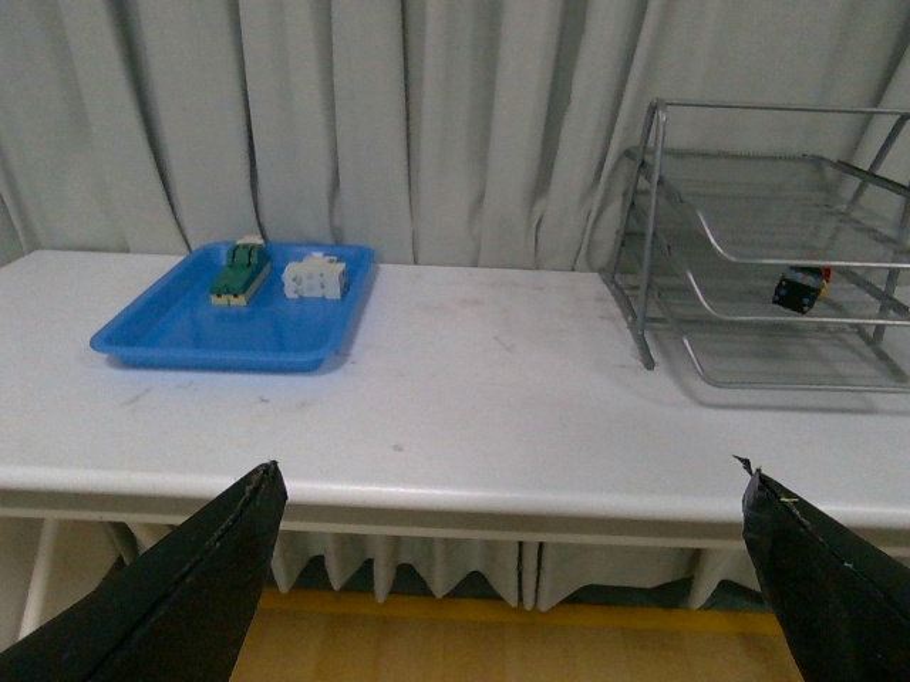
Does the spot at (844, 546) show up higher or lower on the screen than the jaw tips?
Lower.
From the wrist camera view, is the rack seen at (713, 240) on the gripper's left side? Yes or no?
No.
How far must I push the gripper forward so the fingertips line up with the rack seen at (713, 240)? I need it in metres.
About 0.384 metres.
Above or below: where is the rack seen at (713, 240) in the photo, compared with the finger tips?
Above.
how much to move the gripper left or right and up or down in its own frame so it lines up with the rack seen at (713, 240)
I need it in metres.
0.211 metres to the right, 0.090 metres down.
